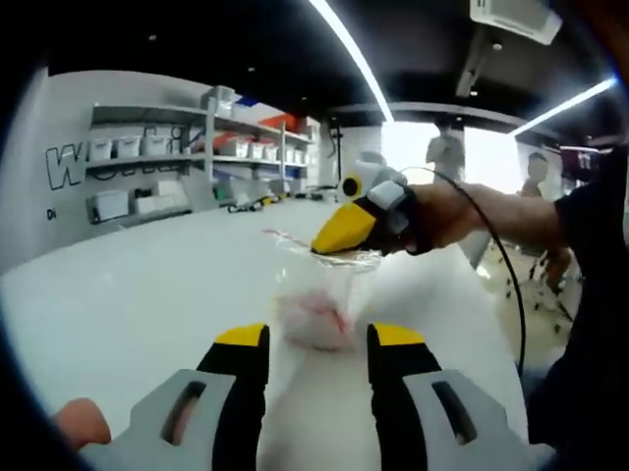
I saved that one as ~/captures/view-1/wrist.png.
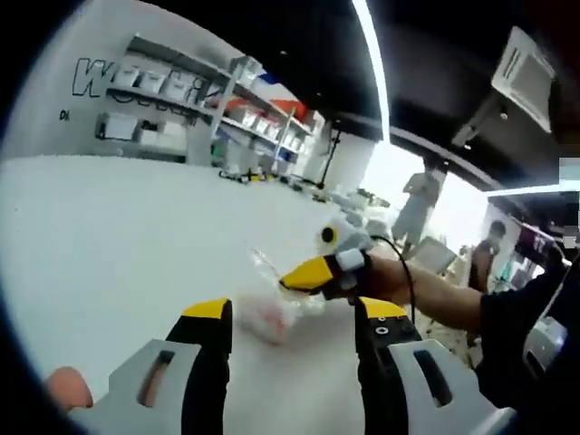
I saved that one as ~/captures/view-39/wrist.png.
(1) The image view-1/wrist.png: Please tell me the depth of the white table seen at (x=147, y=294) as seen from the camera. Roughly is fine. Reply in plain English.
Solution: The camera is 9 in from the white table seen at (x=147, y=294).
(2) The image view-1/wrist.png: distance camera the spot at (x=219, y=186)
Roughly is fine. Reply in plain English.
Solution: Roughly 103 in from the viewpoint.
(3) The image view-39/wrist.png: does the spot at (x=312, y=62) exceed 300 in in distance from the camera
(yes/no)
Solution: no
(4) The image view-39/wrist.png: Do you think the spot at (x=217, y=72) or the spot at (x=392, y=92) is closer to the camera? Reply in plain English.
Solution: The spot at (x=217, y=72), by the look of it.
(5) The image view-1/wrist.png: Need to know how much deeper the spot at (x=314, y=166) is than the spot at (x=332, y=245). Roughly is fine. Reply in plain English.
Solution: It's 186 in deeper.
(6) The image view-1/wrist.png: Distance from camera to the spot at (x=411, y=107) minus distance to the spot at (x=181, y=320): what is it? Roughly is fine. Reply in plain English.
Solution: That's about 154 in.
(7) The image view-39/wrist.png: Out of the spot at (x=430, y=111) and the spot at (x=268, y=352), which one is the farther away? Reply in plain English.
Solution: I think the spot at (x=430, y=111).
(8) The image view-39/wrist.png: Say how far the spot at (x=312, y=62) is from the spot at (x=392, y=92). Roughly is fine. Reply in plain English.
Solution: That's roughly 70 in.
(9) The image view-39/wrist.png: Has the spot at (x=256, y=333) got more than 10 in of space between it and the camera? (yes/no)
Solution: no
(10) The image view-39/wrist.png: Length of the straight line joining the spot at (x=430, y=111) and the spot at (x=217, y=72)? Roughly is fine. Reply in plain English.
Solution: Somewhere around 157 in.
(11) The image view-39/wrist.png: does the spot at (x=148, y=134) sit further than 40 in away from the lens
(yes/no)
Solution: yes
